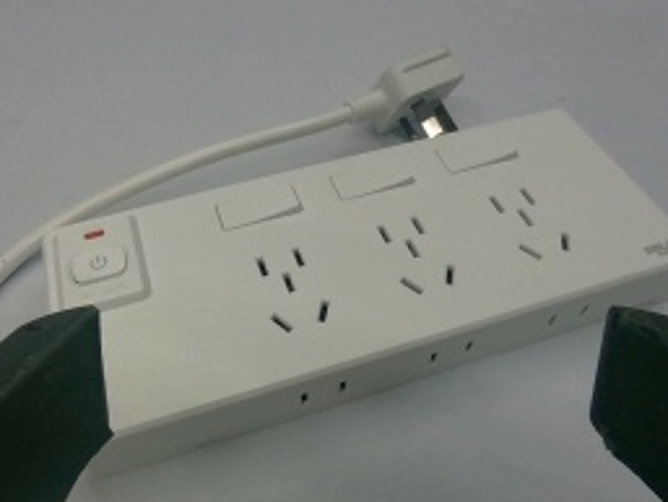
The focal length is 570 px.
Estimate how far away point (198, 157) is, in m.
0.226
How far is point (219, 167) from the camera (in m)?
0.253
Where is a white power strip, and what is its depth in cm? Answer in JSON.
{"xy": [295, 290], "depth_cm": 18.3}
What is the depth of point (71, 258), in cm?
18.9
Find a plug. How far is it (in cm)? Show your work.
Pixel: (417, 81)
Edge pixels: (357, 121), (453, 86)
Span in the image = sqrt((453 - 357)**2 + (121 - 86)**2) = 102 px
Physical span ~ 4.5 cm
Distance from the camera = focal length * physical span / span in the image = 570 * 4.5 / 102 = 25.1 cm
